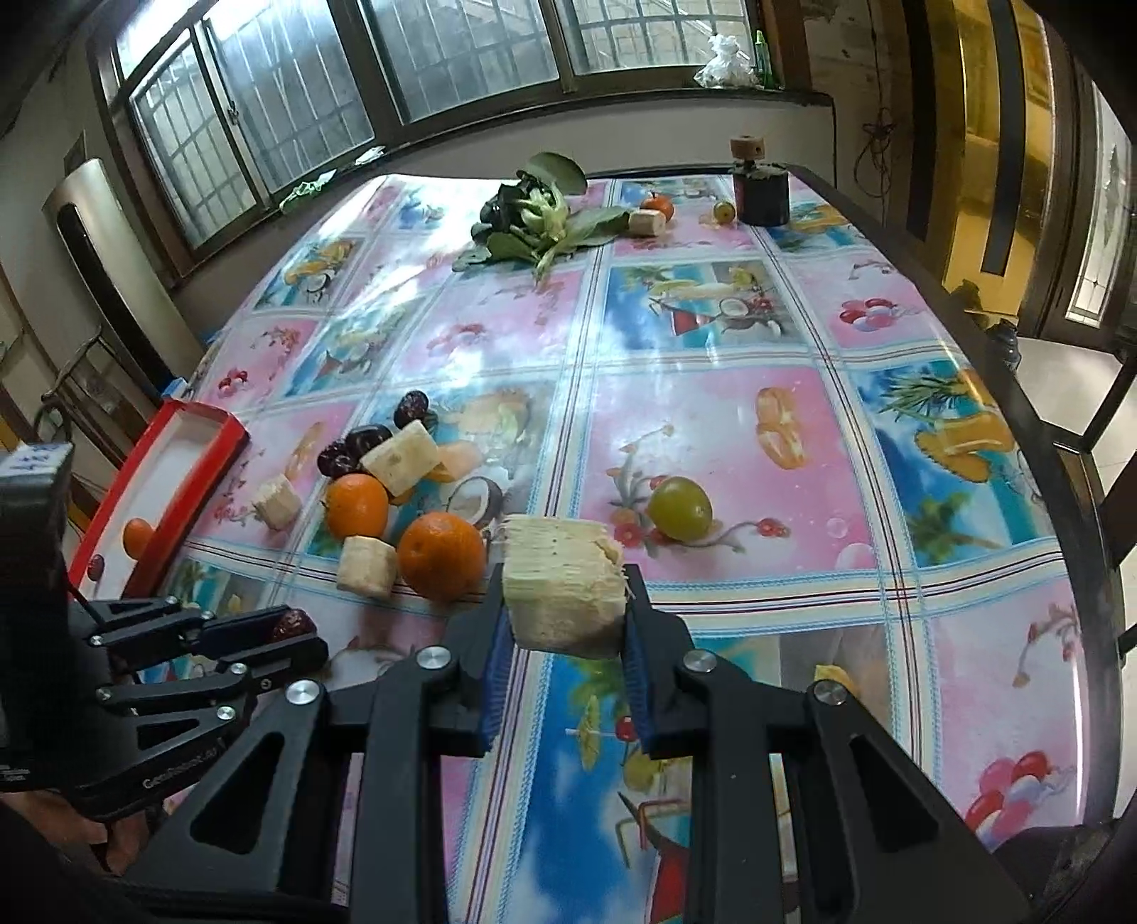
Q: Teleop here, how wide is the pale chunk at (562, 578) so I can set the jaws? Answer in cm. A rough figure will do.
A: 3cm
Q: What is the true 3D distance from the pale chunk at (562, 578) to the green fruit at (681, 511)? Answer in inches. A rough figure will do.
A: 3in
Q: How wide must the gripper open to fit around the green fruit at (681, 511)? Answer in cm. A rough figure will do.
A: 3cm
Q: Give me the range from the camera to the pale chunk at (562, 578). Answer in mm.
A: 107mm
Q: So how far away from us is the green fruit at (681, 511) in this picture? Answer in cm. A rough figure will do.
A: 16cm
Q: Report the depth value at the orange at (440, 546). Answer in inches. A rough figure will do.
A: 6in
